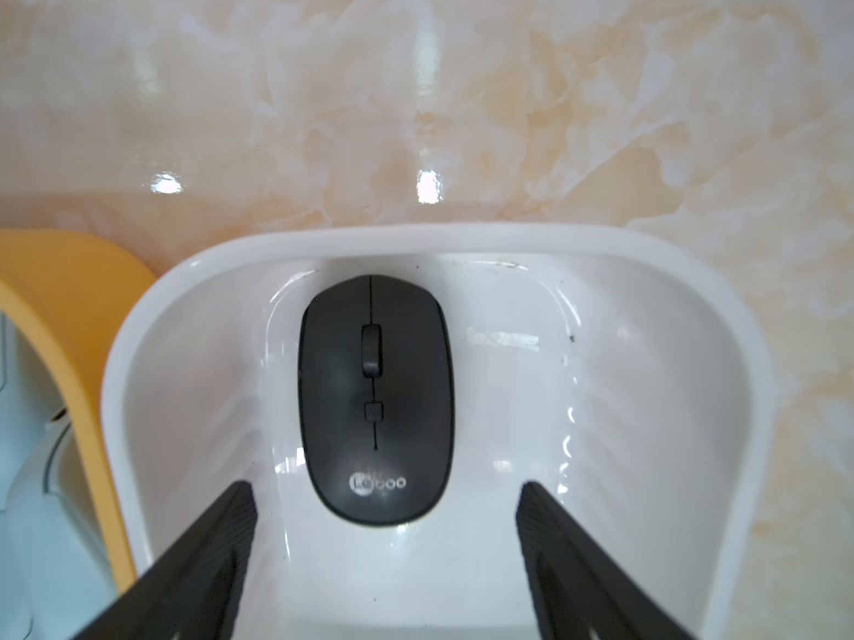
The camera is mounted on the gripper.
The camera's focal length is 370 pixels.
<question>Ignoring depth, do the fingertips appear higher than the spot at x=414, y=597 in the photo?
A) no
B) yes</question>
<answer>B) yes</answer>
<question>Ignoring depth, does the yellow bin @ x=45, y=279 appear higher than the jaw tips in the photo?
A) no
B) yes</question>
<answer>B) yes</answer>
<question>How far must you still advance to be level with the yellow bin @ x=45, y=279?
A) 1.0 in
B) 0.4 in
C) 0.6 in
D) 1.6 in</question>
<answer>A) 1.0 in</answer>
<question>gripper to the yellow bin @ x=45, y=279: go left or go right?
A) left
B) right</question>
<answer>A) left</answer>
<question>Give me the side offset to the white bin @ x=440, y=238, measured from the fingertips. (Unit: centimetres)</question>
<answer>Right 1.0 cm</answer>
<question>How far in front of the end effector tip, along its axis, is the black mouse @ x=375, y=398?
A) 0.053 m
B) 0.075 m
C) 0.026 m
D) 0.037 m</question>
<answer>D) 0.037 m</answer>
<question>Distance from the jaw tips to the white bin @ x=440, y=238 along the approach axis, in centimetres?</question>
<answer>0.8 cm</answer>
